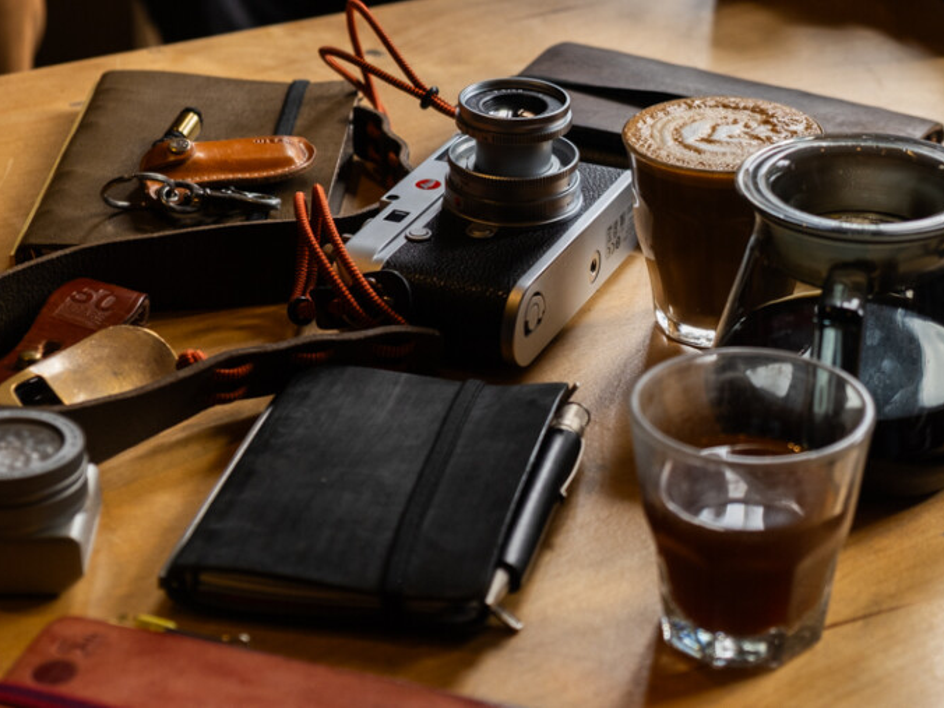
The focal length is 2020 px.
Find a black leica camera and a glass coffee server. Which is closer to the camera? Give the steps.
Black leica camera: pixel (500, 226), depth ~ 77.3 cm
Glass coffee server: pixel (877, 292), depth ~ 65.9 cm
Depths: 65.9 < 77.3
Closer: glass coffee server
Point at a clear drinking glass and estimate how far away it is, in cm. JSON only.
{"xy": [747, 496], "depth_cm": 61.0}
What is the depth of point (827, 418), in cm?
62.5
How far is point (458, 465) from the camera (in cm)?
66.8
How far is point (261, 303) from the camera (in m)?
0.81
